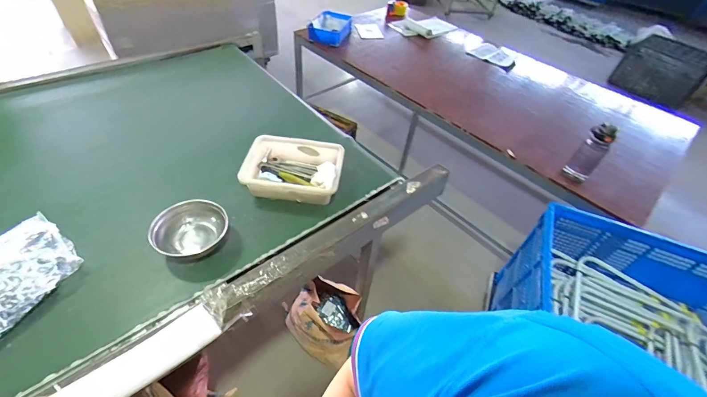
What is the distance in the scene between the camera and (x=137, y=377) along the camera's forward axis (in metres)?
0.559

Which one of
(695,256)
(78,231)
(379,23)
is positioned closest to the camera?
(78,231)

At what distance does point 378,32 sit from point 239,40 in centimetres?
125.0

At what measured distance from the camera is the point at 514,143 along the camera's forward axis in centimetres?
162.2

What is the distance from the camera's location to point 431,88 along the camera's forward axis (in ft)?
5.835

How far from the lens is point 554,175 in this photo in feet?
4.688

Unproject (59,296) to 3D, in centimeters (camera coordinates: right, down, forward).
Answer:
(-56.5, 18.8, 63.6)

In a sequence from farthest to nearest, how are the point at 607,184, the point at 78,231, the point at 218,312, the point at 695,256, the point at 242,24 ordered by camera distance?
1. the point at 242,24
2. the point at 607,184
3. the point at 695,256
4. the point at 78,231
5. the point at 218,312

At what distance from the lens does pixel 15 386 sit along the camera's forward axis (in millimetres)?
578

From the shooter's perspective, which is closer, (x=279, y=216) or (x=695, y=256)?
(x=279, y=216)

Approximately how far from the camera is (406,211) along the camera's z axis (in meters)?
1.039

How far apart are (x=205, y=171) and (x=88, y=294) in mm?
375

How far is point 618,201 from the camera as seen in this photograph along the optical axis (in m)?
1.533

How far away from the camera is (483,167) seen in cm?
270.8

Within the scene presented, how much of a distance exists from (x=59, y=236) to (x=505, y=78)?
2234 mm

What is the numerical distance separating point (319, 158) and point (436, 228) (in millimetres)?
1276

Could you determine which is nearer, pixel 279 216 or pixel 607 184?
pixel 279 216

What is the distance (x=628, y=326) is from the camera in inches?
51.37

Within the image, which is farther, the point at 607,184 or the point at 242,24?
the point at 242,24

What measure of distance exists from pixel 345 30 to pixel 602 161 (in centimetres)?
163.8

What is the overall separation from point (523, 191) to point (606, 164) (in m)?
1.191

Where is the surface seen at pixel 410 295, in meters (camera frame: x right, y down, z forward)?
(0.303, 0.515, 1.754)

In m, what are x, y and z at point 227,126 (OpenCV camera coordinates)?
(-0.391, -0.225, 1.028)
